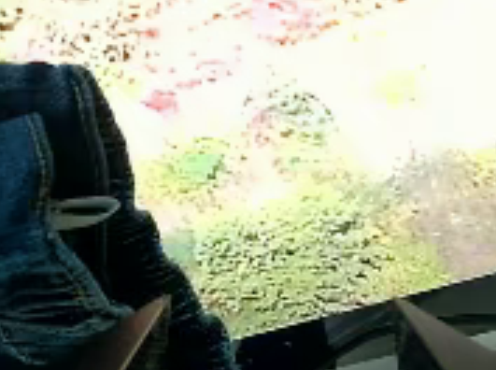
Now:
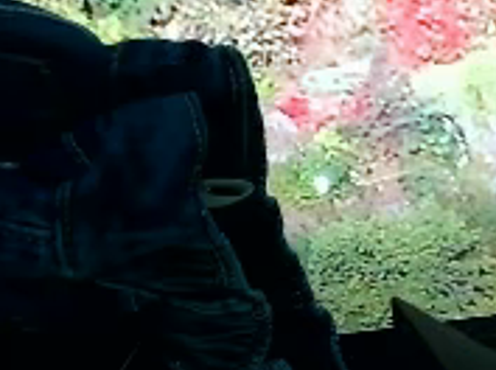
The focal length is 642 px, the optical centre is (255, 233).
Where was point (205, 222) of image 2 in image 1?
[54, 245]
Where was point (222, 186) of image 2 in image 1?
[85, 205]
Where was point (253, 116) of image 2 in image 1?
[106, 131]
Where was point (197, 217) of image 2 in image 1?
[44, 240]
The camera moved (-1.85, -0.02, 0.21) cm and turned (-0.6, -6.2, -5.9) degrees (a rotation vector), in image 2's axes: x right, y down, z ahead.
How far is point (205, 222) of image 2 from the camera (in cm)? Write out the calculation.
In image 1: (54, 245)
Lens distortion: small
With the camera's turn undone = (54, 245) rotated by (0.6, 6.2, 5.9) degrees = (128, 221)
Shift in x = 128 − 205 = -77 px
Pixels from centre = 128 − 255 = -127 px
Depth = (focal length × move right − pixels from centre × move ahead) / shift = (642 × (-1.85) − (-127) × 0.21) / (-77) = (-1187.7 − (-26.67)) / (-77) = -1161.03 / (-77) = 15.1 cm
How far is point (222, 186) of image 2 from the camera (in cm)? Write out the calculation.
In image 1: (85, 205)
Lens distortion: small
With the camera's turn undone = (85, 205) rotated by (0.6, 6.2, 5.9) degrees = (161, 186)
Shift in x = 161 − 222 = -61 px
Pixels from centre = 161 − 255 = -94 px
Depth = (focal length × move right − pixels from centre × move ahead) / shift = (642 × (-1.85) − (-94) × 0.21) / (-61) = (-1187.7 − (-19.74)) / (-61) = -1167.96 / (-61) = 19.1 cm
